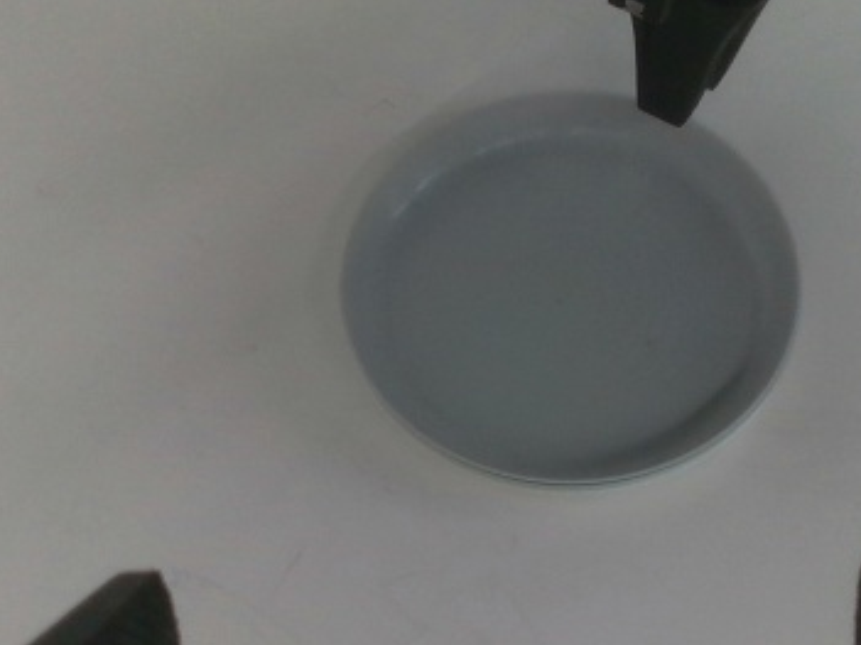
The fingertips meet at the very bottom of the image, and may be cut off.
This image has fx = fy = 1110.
how far ahead along the gripper direction is the light grey bowl near column 570, row 258
~37.3 centimeters

The light grey bowl near column 570, row 258: left or right of the hand?
Right

